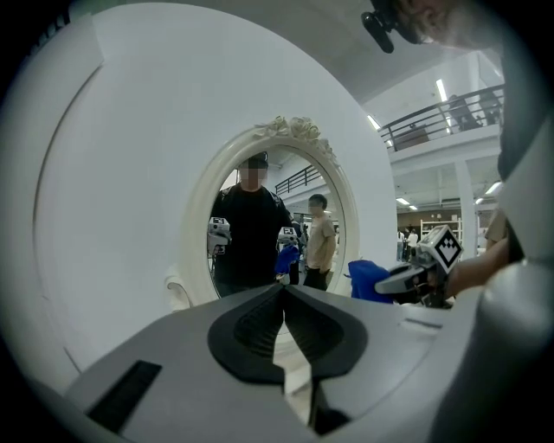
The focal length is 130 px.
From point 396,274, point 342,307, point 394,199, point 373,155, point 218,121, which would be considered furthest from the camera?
point 394,199

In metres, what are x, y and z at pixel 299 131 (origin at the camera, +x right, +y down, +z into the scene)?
(0.061, -0.262, 0.333)

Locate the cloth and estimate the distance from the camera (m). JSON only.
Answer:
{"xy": [372, 279], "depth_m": 0.218}

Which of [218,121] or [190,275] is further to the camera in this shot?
[218,121]

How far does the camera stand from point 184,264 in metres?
0.211

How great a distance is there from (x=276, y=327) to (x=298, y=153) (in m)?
0.441

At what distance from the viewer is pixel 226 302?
0.073 meters

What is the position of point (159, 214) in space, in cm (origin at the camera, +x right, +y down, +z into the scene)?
(-25.1, -1.5, 21.9)

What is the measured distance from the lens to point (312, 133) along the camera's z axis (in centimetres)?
34.8

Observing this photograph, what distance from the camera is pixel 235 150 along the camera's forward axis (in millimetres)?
260

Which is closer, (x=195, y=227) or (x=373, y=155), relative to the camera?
(x=195, y=227)

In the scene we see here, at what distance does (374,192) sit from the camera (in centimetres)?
62.3

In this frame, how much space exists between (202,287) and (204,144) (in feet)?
1.062

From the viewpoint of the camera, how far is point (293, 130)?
1.066ft

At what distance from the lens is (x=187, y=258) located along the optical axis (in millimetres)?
213

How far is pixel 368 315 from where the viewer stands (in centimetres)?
5.2

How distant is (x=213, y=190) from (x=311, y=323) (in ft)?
0.852

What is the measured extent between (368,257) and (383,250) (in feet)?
0.770
